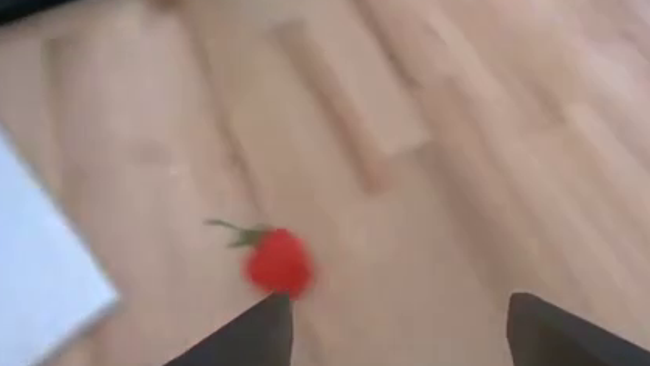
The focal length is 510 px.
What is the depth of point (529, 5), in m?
0.43
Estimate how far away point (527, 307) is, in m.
0.10
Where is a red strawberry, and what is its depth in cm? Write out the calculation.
Pixel: (279, 263)
Endpoints: (246, 264), (288, 232)
Size in pixels = sqrt((288 - 246)^2 + (264 - 232)^2) = 53 px
True size: about 3.2 cm
Depth = focal length * true size / size in pixels = 510 * 3.2 / 53 = 30.8 cm
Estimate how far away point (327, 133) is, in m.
0.39
